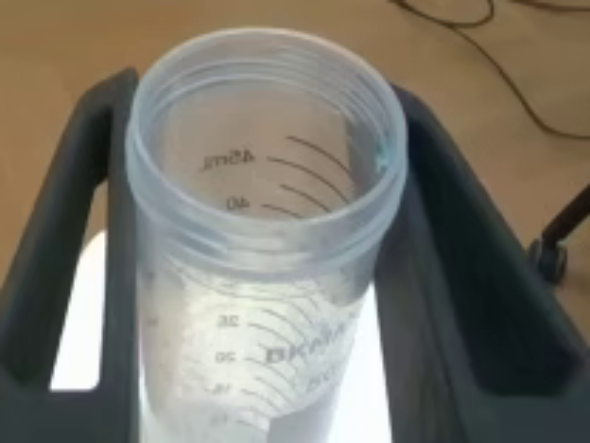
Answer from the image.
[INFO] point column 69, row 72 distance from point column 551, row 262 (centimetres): 82
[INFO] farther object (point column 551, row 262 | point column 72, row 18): point column 72, row 18
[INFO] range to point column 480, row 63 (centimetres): 164
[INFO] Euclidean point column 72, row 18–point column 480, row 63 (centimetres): 73
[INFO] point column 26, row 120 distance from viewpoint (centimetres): 144
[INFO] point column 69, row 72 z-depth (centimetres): 153
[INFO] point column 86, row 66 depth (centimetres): 154
